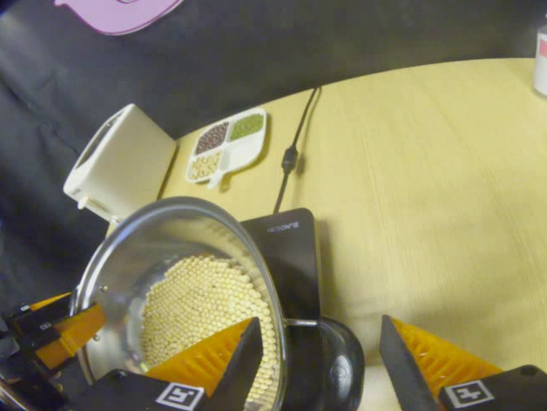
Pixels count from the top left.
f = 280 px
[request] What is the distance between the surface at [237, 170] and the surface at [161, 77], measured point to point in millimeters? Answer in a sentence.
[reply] The vector from the surface at [237, 170] to the surface at [161, 77] has a length of 246 mm.
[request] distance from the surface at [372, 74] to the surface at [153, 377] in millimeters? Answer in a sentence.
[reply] distance from the surface at [372, 74] to the surface at [153, 377] is roughly 568 mm
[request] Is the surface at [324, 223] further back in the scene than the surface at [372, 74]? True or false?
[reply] false
